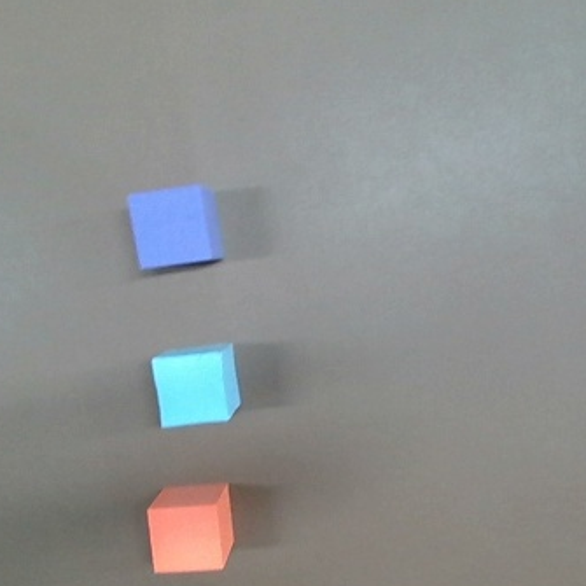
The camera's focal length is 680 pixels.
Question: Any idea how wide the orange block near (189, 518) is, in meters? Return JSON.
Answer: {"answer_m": 0.073}

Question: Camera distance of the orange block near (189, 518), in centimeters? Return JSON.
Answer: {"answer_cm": 58.8}

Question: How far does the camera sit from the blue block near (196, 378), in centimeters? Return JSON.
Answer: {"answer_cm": 56.2}

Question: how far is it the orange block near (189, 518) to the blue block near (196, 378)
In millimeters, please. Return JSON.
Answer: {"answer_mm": 125}

